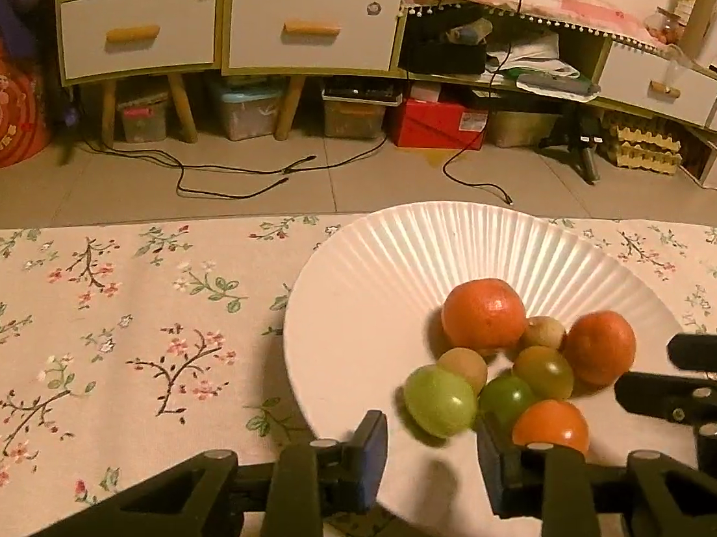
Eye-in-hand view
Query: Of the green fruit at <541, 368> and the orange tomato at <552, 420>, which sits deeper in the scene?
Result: The green fruit
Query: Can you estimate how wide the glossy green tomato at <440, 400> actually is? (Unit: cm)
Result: 2.7 cm
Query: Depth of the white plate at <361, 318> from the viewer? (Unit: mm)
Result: 227 mm
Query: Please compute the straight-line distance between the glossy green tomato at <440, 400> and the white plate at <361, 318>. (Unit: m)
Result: 0.061 m
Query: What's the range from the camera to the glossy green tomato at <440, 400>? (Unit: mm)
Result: 191 mm
